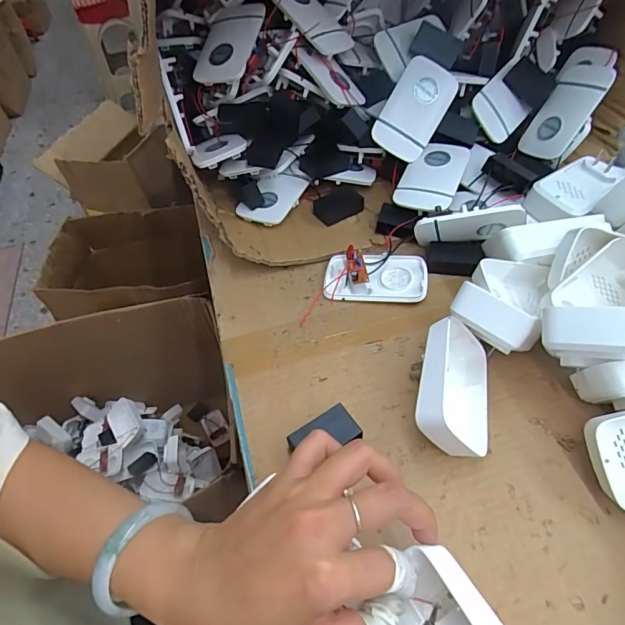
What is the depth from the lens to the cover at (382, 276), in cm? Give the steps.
Edge pixels: (323, 278), (428, 280)
Actual size across the view ≈ 10.0 cm
Size in the image = √((428 - 323)² + (280 - 278)²) = 105 px
Focal length ≈ 440 px
Depth = focal length × actual size / size in the image = 440 × 10.0 / 105 = 41.9 cm
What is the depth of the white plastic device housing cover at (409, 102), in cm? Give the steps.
Edge pixels: (439, 65), (389, 153)
Actual size across the view ≈ 10.6 cm
Size in the image = √((439 - 389)² + (153 - 65)²) = 101 px
Depth = focal length × actual size / size in the image = 440 × 10.6 / 101 = 46.2 cm
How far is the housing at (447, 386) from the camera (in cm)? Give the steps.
Edge pixels: (451, 316), (451, 456)
Actual size across the view ≈ 10.4 cm
Size in the image = 456 - 316 = 140 px
Depth = focal length × actual size / size in the image = 440 × 10.4 / 140 = 32.7 cm
